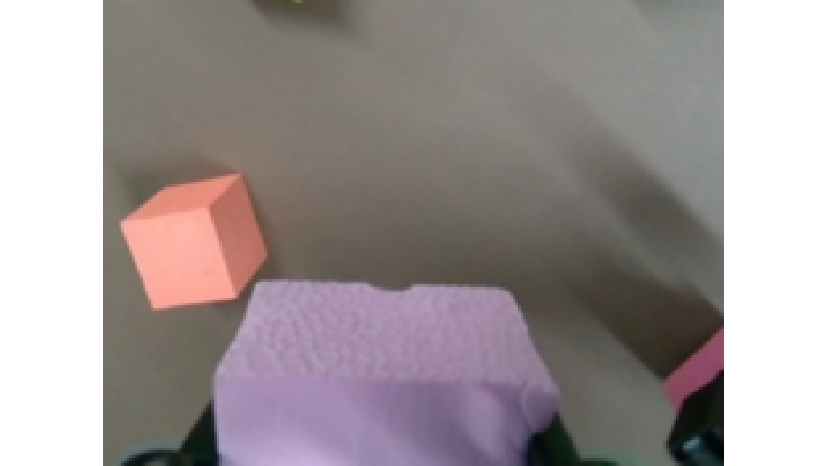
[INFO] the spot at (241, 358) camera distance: 13.9 centimeters
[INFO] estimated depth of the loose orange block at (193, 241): 45.7 centimeters
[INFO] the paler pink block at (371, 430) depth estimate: 13.1 centimeters
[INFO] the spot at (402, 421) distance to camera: 13.1 centimeters
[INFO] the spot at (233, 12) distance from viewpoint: 45.6 centimeters
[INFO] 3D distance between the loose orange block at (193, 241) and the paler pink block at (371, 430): 35.1 centimeters
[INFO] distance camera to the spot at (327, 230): 50.7 centimeters
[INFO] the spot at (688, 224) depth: 46.7 centimeters
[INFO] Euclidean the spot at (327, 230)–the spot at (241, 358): 37.0 centimeters
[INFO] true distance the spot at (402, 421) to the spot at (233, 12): 38.4 centimeters
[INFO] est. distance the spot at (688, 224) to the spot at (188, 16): 34.4 centimeters
